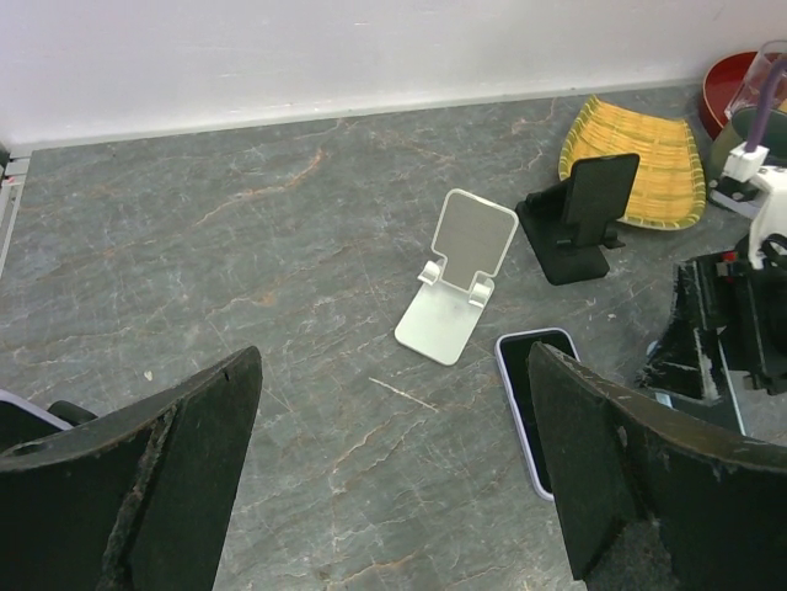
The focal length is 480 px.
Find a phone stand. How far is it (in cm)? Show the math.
Pixel: (476, 228)
Edges: (426, 356), (486, 200)
Size in pixels = sqrt((486 - 426)^2 + (356 - 200)^2) = 167 px
Physical size: about 15.3 cm
Distance from the camera = focal length * physical size / size in pixels = 480 * 15.3 / 167 = 44.0 cm
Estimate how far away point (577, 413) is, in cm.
10.9
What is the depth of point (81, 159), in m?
0.572
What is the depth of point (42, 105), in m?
0.568
